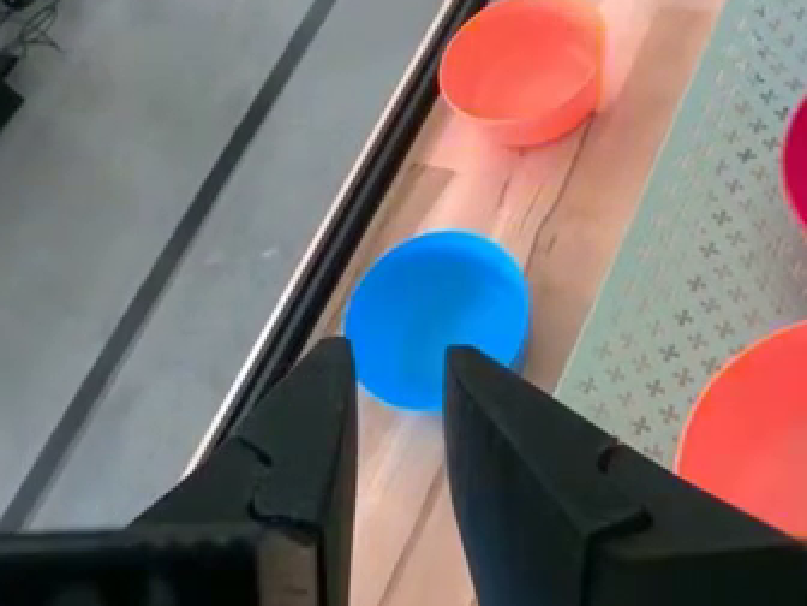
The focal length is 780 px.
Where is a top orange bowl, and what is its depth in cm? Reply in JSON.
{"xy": [522, 66], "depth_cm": 59.3}
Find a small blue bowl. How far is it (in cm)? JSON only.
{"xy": [440, 294], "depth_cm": 52.2}
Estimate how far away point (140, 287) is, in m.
1.98
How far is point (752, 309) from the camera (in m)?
0.30
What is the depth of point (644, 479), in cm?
6.8
